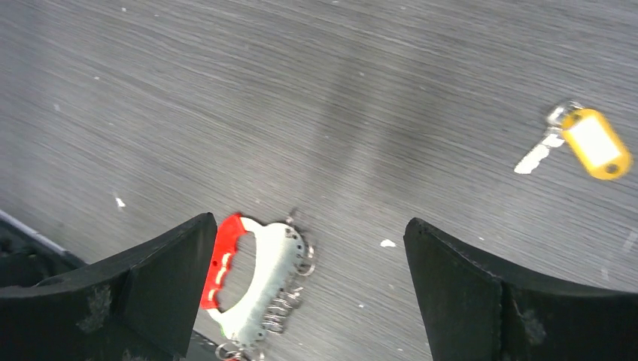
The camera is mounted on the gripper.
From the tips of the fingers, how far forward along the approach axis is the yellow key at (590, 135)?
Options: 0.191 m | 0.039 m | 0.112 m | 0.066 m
0.066 m
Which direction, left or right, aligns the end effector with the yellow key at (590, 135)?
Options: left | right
right
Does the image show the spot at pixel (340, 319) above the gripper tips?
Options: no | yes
no
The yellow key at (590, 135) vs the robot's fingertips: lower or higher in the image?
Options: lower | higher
higher
